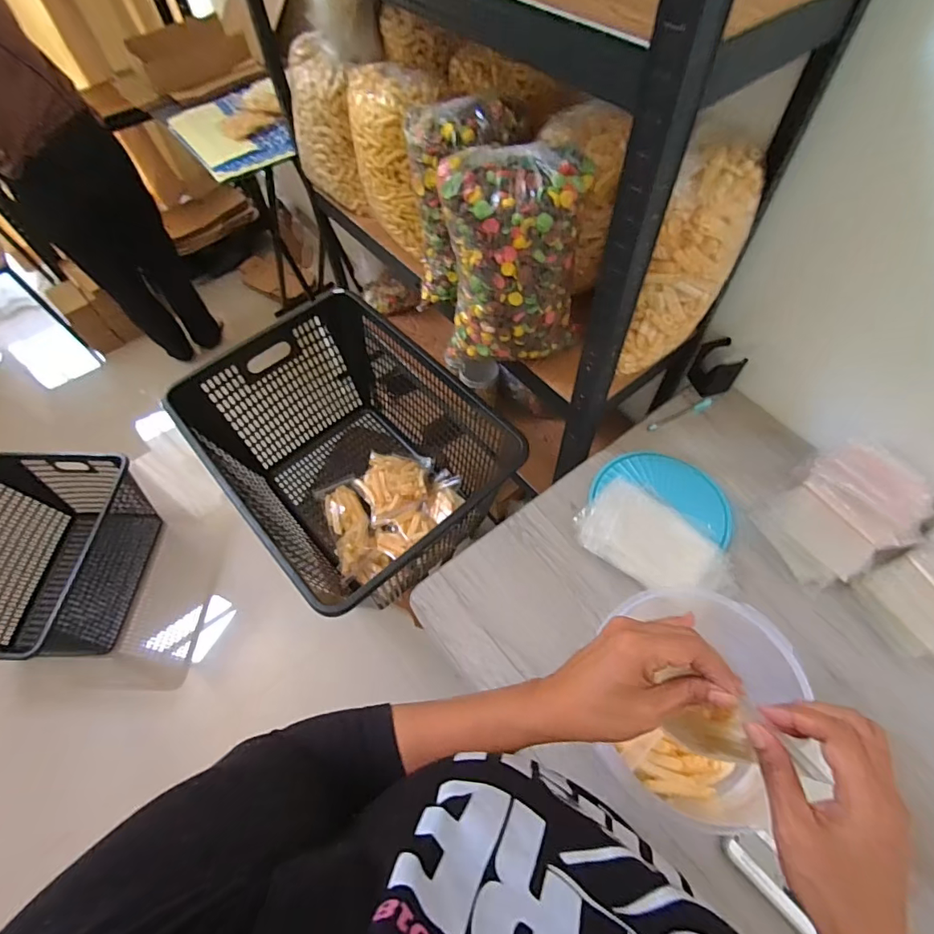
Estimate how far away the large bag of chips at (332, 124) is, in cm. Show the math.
Opposite edges: (312, 31), (337, 204)
True size: about 33.8 cm
Apparent size = sqrt((337 - 312)^2 + (204 - 31)^2) = 175 px
Focal length: about 480 px
Distance from the camera = focal length * true size / apparent size = 480 * 33.8 / 175 = 92.7 cm
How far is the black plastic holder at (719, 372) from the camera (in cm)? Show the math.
Opposite edges: (731, 340), (696, 393)
True size: about 11.3 cm
Apparent size = sqrt((731 - 696)^2 + (393 - 340)^2) = 64 px
Distance from the camera = focal length * true size / apparent size = 480 * 11.3 / 64 = 84.8 cm
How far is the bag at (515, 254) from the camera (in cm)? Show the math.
Opposite edges: (519, 144), (517, 361)
True size: about 30.6 cm
Apparent size = sqrt((519 - 517)^2 + (361 - 144)^2) = 217 px
Distance from the camera = focal length * true size / apparent size = 480 * 30.6 / 217 = 67.7 cm
